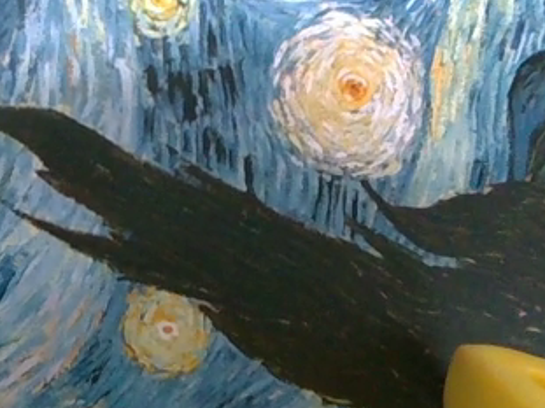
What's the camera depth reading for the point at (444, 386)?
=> About 10.2 centimeters
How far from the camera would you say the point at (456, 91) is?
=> About 9.7 centimeters
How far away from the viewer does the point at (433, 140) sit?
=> About 9.6 centimeters
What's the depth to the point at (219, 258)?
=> About 8.3 centimeters
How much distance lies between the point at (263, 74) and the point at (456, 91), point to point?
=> About 2.8 centimeters
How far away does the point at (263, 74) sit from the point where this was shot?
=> About 8.5 centimeters
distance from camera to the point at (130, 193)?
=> About 7.9 centimeters
